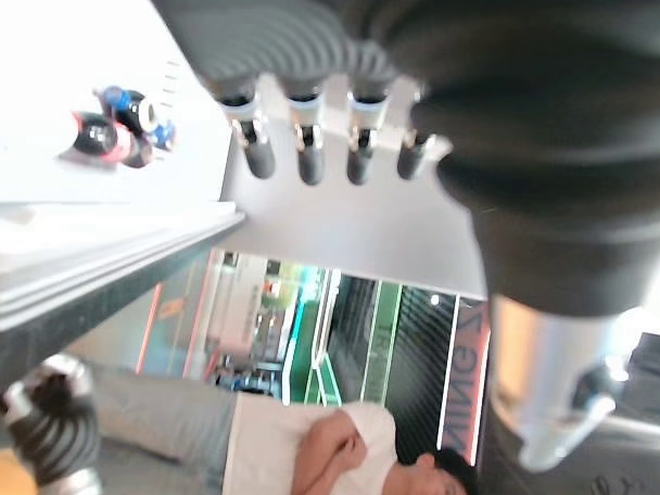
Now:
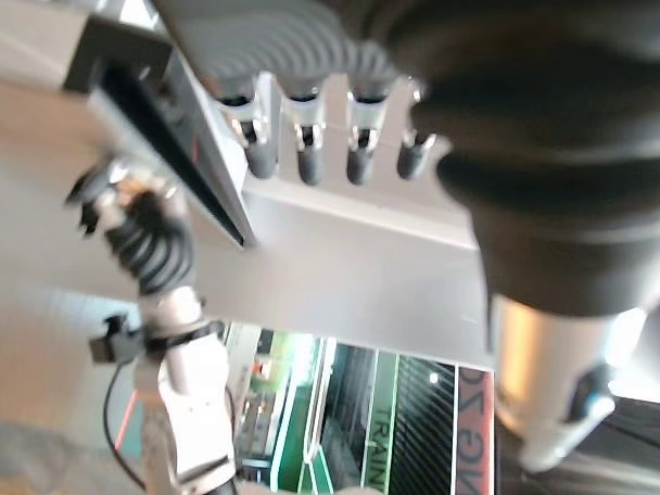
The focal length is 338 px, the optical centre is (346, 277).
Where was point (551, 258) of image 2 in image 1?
on the gripper
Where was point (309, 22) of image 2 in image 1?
on the gripper
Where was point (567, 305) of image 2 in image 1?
on the gripper
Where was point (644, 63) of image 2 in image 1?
on the gripper
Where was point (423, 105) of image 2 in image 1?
on the gripper
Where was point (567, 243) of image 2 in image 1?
on the gripper
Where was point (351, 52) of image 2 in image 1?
on the gripper
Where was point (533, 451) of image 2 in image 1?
on the gripper
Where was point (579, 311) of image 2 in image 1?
on the gripper
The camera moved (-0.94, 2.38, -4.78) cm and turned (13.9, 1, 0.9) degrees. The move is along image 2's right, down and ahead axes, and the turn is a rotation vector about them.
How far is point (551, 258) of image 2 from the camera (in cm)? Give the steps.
Match in image 1: it moves with the camera, so can't triangulate
Depth ≈ 6.1 cm
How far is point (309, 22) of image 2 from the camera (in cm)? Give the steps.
Match in image 1: it moves with the camera, so can't triangulate
Depth ≈ 6.3 cm
